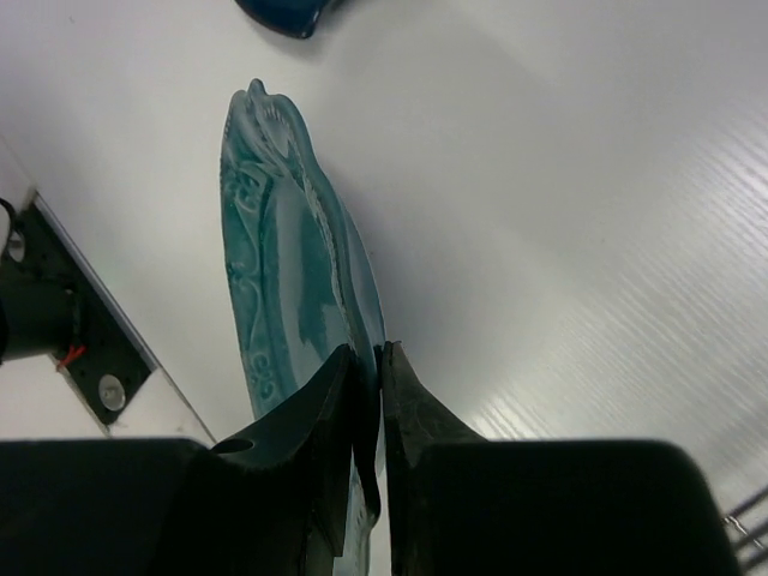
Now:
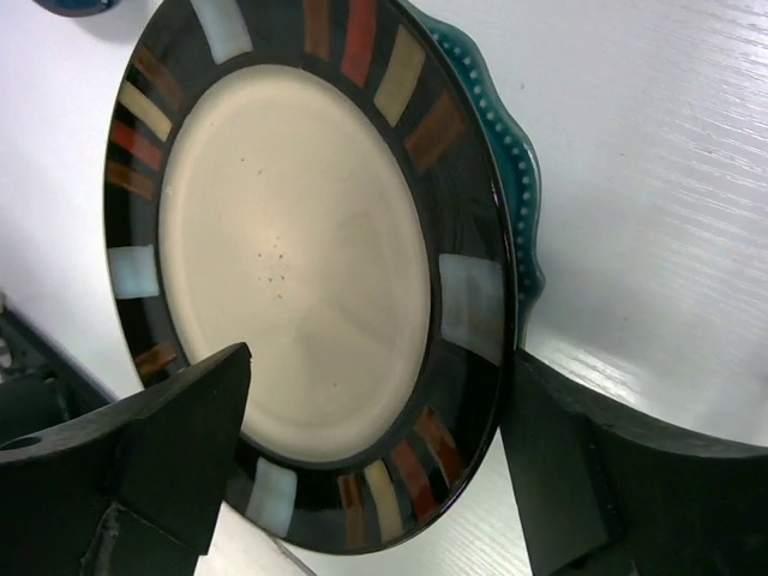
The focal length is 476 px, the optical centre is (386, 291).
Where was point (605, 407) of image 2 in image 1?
on the gripper
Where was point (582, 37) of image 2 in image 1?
[664, 231]
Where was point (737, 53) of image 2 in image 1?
[749, 286]
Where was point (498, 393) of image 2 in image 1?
on the gripper
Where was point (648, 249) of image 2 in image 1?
[652, 377]
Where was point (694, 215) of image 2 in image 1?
[688, 368]
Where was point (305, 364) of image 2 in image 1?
hidden
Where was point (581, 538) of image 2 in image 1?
on the gripper
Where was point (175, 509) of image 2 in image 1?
on the gripper
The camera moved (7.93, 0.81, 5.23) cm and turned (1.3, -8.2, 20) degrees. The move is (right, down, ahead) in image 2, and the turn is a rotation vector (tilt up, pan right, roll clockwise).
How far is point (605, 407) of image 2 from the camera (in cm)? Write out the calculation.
Same point in image 1: it moves with the camera, so can't triangulate
Depth by eye ≈ 9.1 cm
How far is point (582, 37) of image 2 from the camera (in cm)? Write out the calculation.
Same point in image 1: (664, 231)
Lens distortion: small
With the camera's turn undone = (664, 231) rotated by (-1.3, 8.2, -20) degrees = (721, 124)
Shift in x = 721 - 582 = 139 px
Pixels from centre = 721 - 386 = 335 px
Depth = (focal length * move right - pixels from centre * move ahead) / shift = (476 * 7.93 - 335 * 5.23) / 139 = (3774.68 - 1752.05) / 139 = 2022.63 / 139 = 14.6 cm
